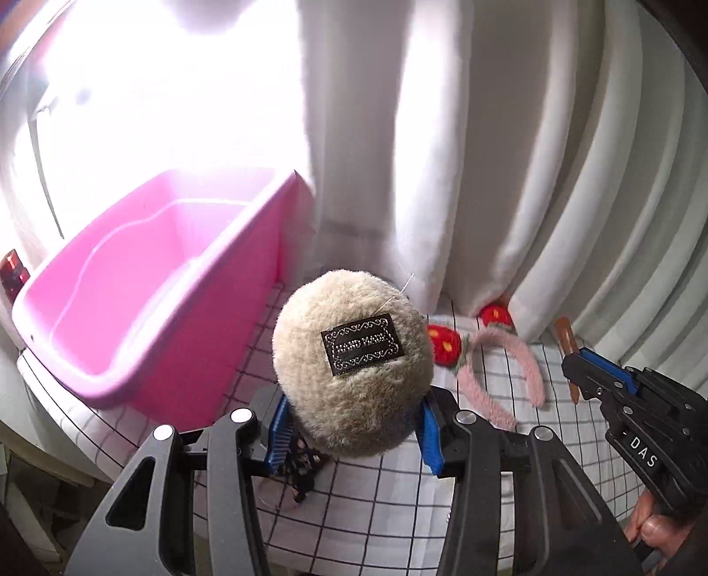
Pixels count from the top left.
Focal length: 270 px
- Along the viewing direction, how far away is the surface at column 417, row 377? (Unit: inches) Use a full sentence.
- The distance from the camera to the surface at column 417, row 377 is 3.5 inches.
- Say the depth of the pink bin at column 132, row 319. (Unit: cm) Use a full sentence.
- Seen from the camera, the pink bin at column 132, row 319 lies at a depth of 32.0 centimeters.
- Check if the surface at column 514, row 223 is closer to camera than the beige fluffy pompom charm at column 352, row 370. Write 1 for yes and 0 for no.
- 0
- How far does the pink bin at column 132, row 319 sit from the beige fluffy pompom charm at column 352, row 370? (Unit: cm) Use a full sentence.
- The real-world distance between the beige fluffy pompom charm at column 352, row 370 and the pink bin at column 132, row 319 is approximately 42.0 centimeters.
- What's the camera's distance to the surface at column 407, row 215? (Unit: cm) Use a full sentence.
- The camera sees the surface at column 407, row 215 at a depth of 34.1 centimeters.
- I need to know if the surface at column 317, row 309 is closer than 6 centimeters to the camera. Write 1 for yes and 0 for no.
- 0
